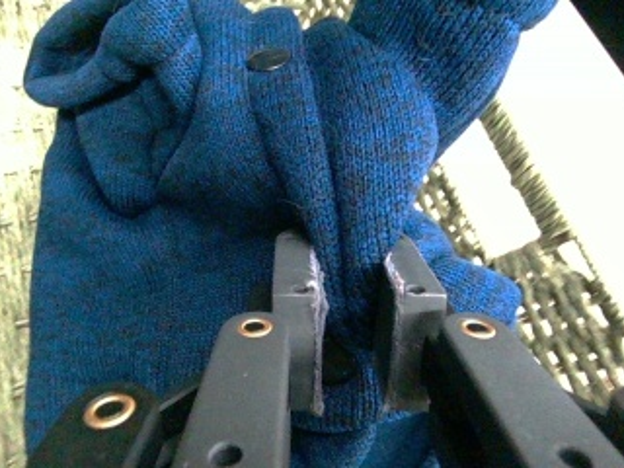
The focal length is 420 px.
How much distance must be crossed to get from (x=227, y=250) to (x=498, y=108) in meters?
0.155

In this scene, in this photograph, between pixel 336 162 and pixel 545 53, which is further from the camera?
pixel 545 53

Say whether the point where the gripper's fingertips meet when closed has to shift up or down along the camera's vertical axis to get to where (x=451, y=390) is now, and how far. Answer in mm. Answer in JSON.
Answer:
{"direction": "down", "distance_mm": 19}

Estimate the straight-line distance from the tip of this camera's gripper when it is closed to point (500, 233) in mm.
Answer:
282

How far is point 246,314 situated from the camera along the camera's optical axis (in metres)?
0.075

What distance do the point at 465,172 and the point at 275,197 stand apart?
30.0 cm

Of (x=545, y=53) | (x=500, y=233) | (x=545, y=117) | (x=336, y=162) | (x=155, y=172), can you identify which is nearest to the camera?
(x=336, y=162)

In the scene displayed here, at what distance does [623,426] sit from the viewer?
0.185 feet

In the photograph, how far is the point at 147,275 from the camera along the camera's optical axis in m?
0.123

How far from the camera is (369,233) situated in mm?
92

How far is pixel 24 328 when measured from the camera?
0.179m

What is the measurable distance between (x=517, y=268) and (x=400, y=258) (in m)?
0.144

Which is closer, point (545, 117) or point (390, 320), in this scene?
point (390, 320)

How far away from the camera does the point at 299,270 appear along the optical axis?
8.7 centimetres

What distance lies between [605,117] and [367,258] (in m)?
0.591

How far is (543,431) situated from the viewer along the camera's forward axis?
52 millimetres

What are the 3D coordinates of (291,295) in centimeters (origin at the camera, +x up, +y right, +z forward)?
(-1.1, -0.4, 7.9)

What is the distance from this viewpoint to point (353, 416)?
0.094m

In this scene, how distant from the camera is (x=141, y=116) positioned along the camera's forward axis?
0.127 m

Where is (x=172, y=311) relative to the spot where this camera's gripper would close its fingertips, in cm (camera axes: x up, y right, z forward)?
(-1.4, -4.6, 0.3)

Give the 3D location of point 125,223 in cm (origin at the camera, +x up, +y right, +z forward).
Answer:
(0.3, -5.7, 12.8)

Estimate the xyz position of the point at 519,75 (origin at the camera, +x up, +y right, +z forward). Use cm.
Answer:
(18.2, 23.7, 48.8)

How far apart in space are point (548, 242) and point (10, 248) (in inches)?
9.70

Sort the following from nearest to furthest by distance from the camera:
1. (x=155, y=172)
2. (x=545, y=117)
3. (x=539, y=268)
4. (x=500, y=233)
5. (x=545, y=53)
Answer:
(x=155, y=172), (x=539, y=268), (x=500, y=233), (x=545, y=117), (x=545, y=53)

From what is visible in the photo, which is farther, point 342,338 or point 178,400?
point 342,338

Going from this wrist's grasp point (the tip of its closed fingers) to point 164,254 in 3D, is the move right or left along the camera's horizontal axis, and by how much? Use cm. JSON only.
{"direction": "left", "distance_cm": 5.0}

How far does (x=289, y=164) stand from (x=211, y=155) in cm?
2.2
